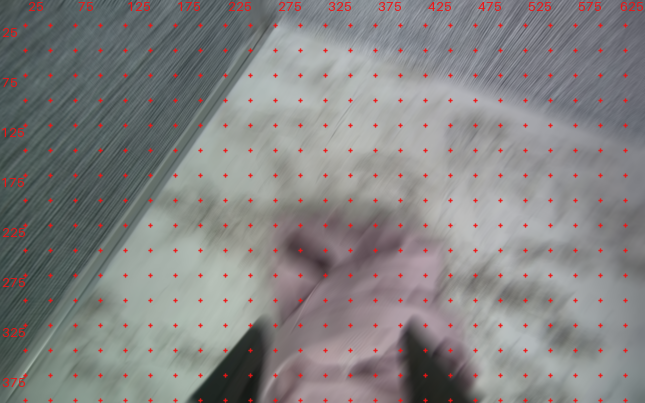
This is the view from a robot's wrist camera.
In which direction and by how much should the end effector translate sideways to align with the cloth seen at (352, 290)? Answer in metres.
0.019 to the right
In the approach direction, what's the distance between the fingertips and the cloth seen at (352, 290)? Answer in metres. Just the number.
0.074
